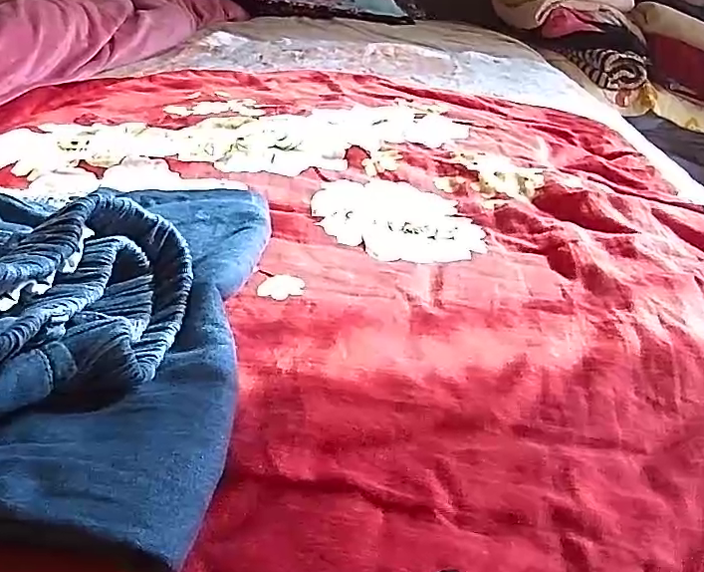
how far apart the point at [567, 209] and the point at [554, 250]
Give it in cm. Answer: 6.0 centimeters
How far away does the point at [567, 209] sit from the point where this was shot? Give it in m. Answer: 0.405 meters
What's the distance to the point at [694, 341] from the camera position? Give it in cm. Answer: 28.5 centimeters
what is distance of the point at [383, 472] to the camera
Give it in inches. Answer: 8.0 inches
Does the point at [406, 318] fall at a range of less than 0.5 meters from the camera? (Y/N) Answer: Y
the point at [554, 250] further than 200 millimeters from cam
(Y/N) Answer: Y
